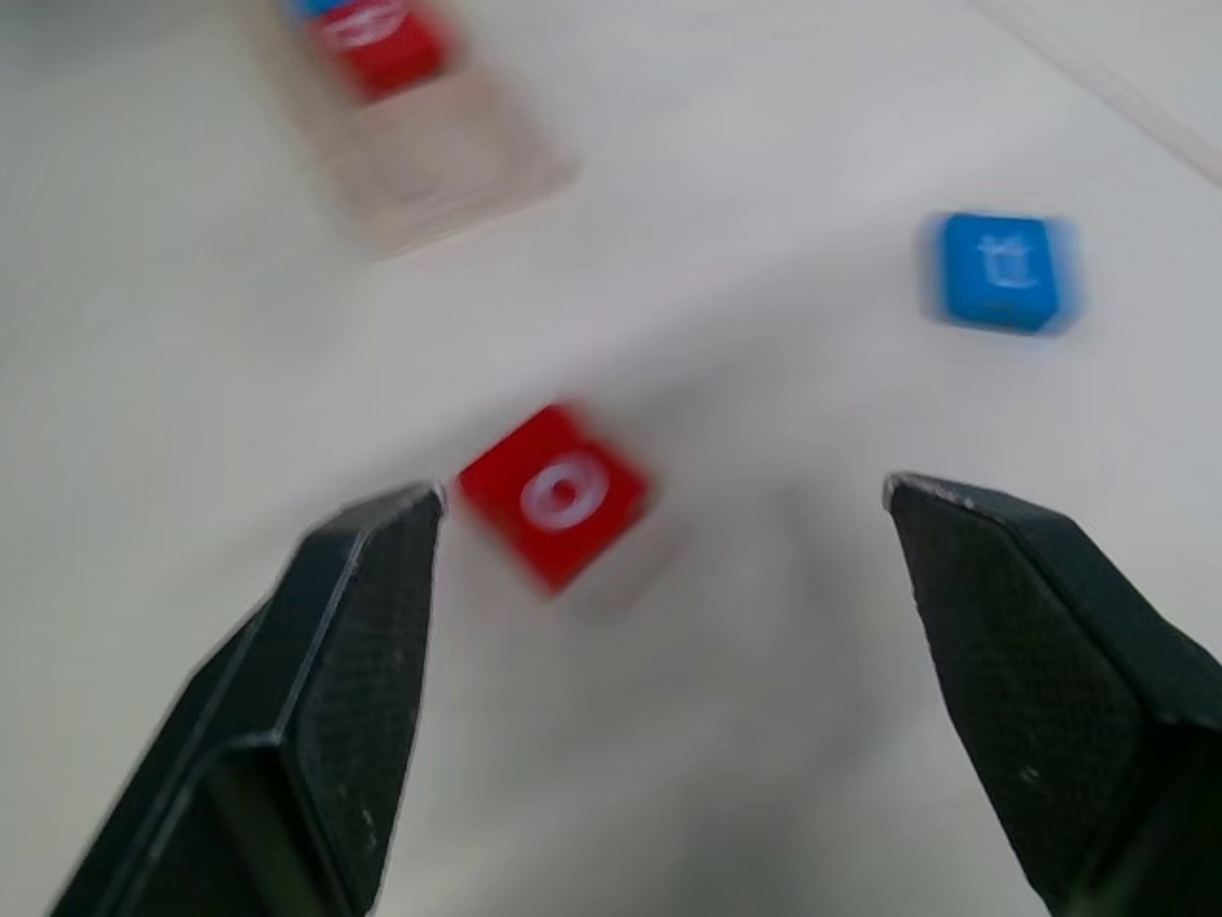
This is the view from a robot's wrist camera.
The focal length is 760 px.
Give your best guess for how wide the blue block at pixel [999, 266] is. I need it in mm. -> Somewhere near 26 millimeters.
From this vantage point, how far off is the blue block at pixel [999, 266] in mm? -> Roughly 175 millimeters from the viewpoint.
